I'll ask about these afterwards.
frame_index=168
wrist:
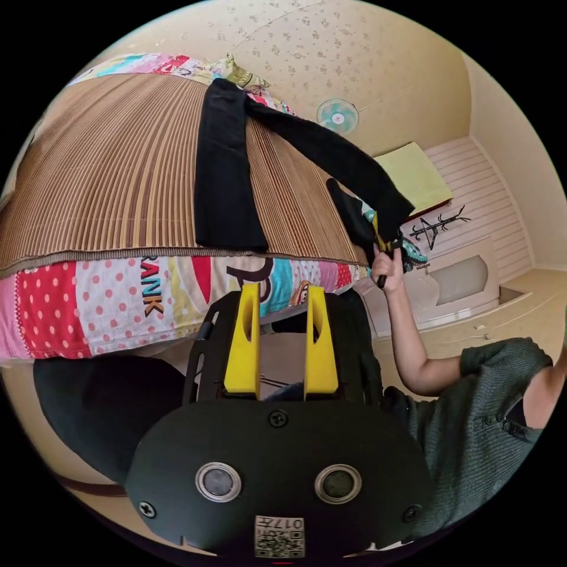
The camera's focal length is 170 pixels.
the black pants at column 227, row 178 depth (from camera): 27.2 cm.
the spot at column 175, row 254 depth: 18.2 cm.
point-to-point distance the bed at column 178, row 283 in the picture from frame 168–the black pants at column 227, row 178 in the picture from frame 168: 22.9 cm.
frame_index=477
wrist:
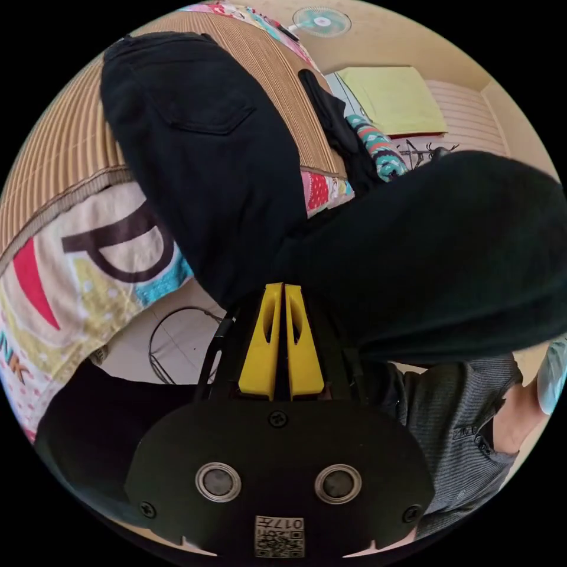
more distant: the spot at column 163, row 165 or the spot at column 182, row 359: The spot at column 182, row 359.
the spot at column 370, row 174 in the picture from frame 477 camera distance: 53.5 cm.
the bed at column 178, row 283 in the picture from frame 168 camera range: 18.3 cm.
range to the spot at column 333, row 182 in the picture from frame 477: 41.7 cm.
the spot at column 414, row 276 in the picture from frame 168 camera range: 182.7 cm.
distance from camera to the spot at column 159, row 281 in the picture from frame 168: 16.6 cm.
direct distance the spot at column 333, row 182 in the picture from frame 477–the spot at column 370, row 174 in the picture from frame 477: 29.2 cm.
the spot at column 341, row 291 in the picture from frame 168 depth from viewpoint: 57.8 cm.
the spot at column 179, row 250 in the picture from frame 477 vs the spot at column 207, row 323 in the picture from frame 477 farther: The spot at column 207, row 323 in the picture from frame 477.
